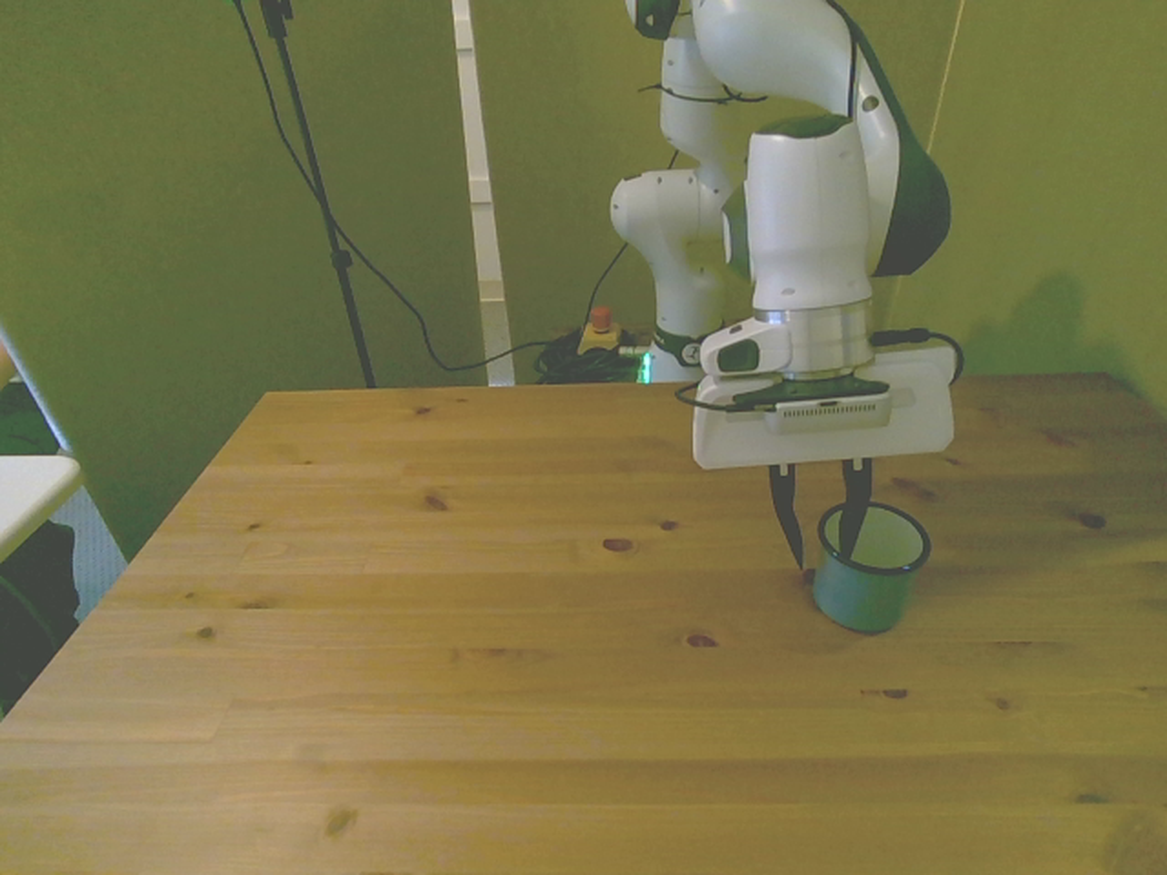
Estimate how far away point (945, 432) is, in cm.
54.9
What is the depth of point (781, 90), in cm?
68.5
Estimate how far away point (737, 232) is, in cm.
56.7
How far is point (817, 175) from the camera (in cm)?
48.5
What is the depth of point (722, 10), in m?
0.651
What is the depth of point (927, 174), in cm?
56.3
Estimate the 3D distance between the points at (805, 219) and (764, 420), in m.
0.155
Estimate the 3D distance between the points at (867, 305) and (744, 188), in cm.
13.9
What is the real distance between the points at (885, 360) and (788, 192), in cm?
15.0
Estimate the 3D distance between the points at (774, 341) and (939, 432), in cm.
14.9
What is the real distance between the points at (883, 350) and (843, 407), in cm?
5.2
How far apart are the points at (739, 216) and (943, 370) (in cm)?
19.6
